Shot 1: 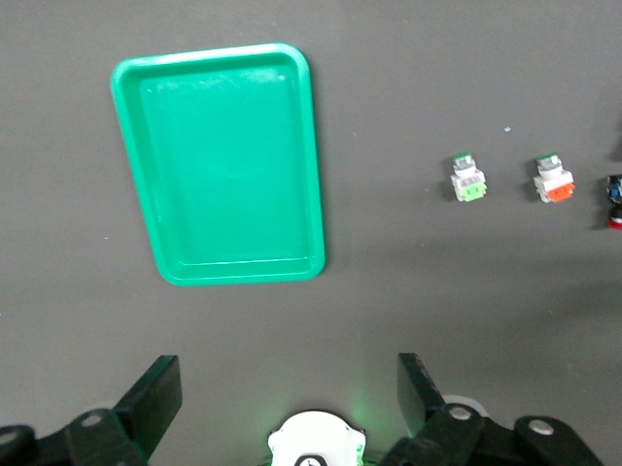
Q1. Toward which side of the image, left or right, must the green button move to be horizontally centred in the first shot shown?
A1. Left

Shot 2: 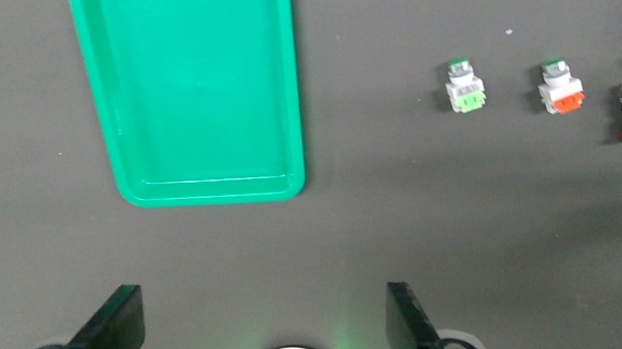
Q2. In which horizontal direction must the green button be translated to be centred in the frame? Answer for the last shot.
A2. Left

